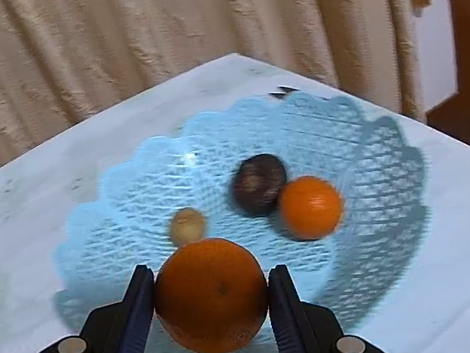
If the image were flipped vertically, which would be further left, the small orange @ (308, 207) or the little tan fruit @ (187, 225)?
the little tan fruit
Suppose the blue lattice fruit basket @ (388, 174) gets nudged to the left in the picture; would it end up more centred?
yes
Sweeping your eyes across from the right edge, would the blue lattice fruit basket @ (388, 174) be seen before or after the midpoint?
before
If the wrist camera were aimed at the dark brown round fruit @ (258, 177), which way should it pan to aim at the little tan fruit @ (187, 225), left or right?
left
